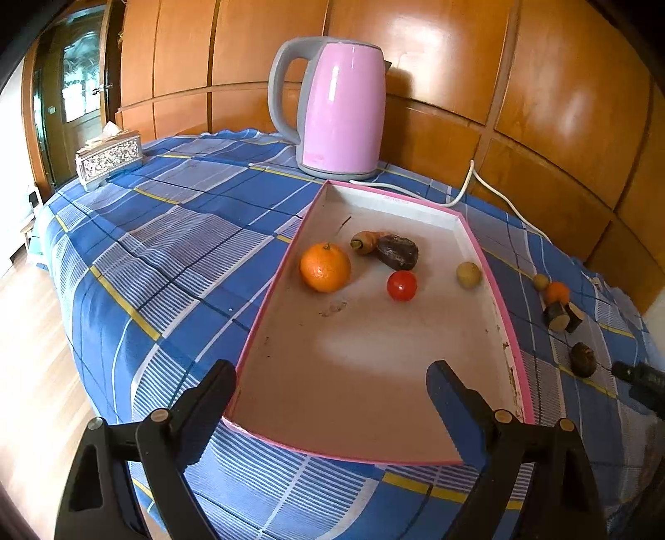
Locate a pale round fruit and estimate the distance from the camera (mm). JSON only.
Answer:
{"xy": [469, 275], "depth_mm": 220}

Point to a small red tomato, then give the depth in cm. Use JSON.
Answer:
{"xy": [401, 285], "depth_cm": 19.2}

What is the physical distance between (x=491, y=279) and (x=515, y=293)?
0.087 m

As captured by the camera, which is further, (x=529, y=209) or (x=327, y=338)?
(x=529, y=209)

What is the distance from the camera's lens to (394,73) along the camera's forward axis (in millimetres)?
361

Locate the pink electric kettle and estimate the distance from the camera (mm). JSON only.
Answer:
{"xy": [341, 103], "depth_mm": 294}

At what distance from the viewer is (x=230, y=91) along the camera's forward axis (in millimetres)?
514

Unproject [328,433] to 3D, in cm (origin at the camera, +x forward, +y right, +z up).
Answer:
(12.7, -0.1, -8.1)

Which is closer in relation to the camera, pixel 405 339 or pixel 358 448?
pixel 358 448

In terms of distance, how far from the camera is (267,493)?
0.108 meters

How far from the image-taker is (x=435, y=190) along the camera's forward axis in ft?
1.358

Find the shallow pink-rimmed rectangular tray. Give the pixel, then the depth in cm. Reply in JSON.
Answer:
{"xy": [505, 327], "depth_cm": 16.8}

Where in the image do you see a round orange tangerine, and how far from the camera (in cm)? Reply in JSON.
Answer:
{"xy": [324, 267], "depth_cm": 18.2}

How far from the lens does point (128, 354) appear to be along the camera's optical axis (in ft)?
0.468

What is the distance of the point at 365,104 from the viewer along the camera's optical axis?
0.299 meters

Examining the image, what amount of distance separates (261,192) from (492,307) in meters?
0.309

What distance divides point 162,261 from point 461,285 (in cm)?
29.1

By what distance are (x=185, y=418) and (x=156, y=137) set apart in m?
1.123

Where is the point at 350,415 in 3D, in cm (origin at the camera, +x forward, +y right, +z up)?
(13.6, 1.2, -7.3)

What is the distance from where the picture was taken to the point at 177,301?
0.177 metres

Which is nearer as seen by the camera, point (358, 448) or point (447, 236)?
point (358, 448)

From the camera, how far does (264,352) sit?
156mm
